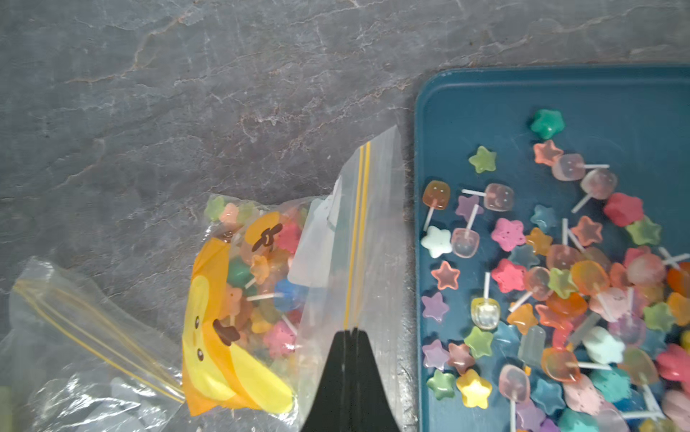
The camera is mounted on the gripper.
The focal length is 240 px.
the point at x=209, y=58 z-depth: 24.4 cm
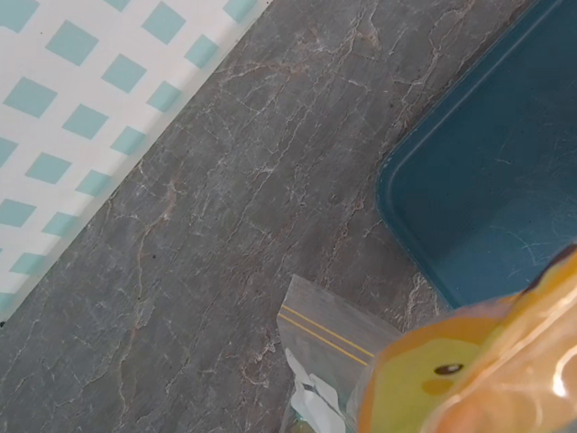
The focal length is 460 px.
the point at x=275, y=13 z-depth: 44.1 cm
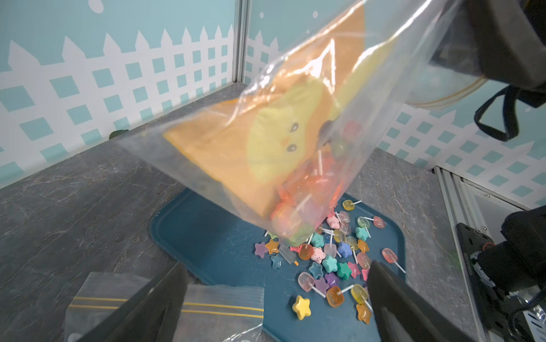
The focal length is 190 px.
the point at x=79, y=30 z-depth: 32.1 cm
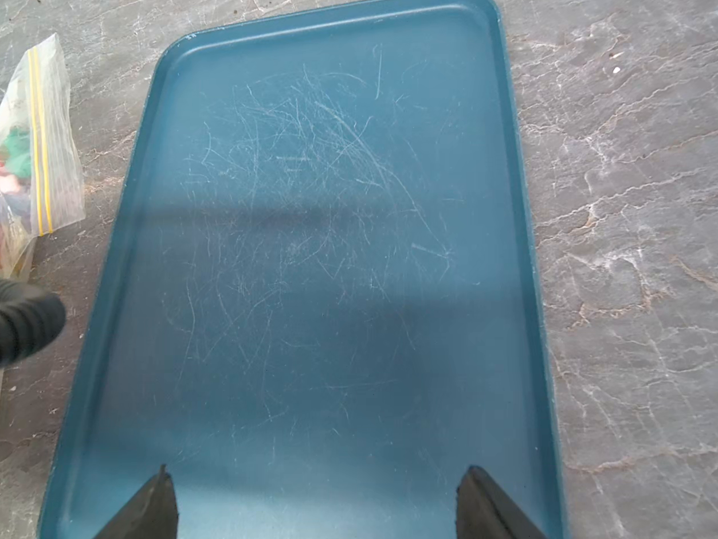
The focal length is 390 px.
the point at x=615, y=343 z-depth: 21.4 cm
